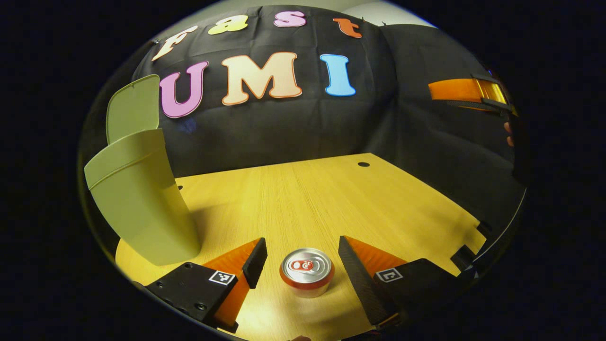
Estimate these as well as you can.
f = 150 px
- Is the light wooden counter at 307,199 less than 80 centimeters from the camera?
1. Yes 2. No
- 1
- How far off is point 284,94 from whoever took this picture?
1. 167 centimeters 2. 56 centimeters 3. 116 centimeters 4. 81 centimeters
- 2
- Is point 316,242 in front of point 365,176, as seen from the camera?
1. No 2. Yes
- 2
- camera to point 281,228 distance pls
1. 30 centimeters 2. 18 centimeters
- 1
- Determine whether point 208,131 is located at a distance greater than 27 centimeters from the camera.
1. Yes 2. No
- 1
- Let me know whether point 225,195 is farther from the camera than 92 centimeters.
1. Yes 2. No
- 2
